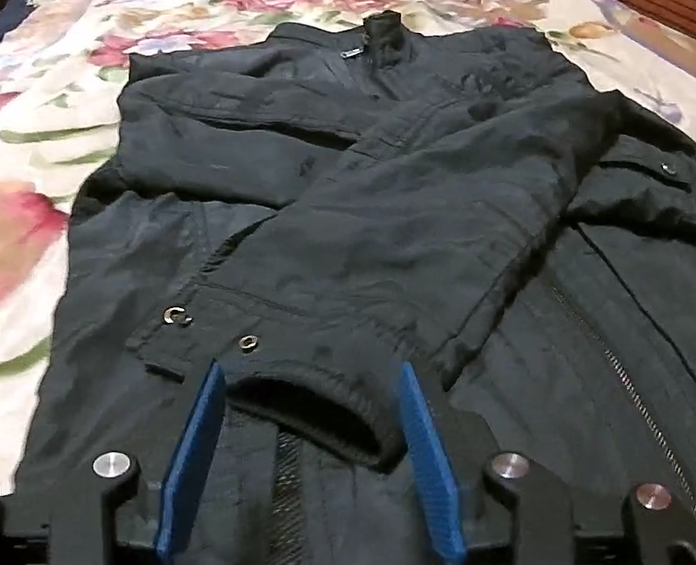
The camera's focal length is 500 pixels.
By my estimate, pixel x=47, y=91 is 452 mm from the camera.
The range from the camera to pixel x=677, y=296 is 227 mm.
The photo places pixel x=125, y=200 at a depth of 285 mm.
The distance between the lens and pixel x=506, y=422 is 170 mm.
